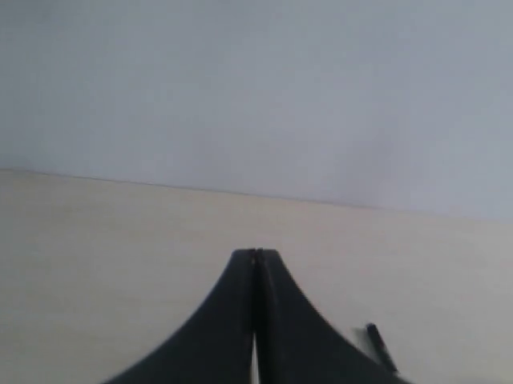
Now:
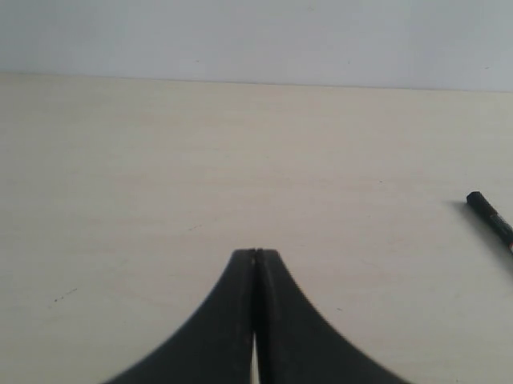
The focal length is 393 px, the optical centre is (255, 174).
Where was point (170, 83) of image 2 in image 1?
[159, 193]
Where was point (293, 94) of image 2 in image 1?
[258, 213]
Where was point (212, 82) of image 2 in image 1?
[194, 195]
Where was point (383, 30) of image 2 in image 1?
[331, 170]
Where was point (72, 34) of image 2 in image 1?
[85, 152]
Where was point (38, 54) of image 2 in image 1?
[53, 163]
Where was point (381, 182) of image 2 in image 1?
hidden
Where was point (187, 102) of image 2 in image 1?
[172, 216]
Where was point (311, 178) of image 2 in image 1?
hidden
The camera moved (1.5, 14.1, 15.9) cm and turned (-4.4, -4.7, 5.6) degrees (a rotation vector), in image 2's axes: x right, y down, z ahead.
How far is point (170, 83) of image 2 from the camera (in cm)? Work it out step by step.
Same point in image 1: (159, 193)
Lens distortion: small
With the camera's turn undone = (159, 193) rotated by (4.4, 4.7, -5.6) degrees = (193, 170)
Parallax in y = 170 - 83 = 87 px
Pixels from centre = 170 - 174 = -4 px
Depth = (focal length * move down - pixels from centre * move ahead) / parallax = (393 * 14.1 - (-4) * 15.9) / 87 = (5541.3 - (-63.6)) / 87 = 5604.9 / 87 = 64.4 cm
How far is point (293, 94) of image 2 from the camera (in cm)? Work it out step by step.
Same point in image 1: (258, 213)
Lens distortion: small
With the camera's turn undone = (258, 213) rotated by (4.4, 4.7, -5.6) degrees = (293, 181)
Parallax in y = 181 - 94 = 87 px
Pixels from centre = 181 - 174 = 7 px
Depth = (focal length * move down - pixels from centre * move ahead) / parallax = (393 * 14.1 - 7 * 15.9) / 87 = (5541.3 - 111.3) / 87 = 5430 / 87 = 62.4 cm
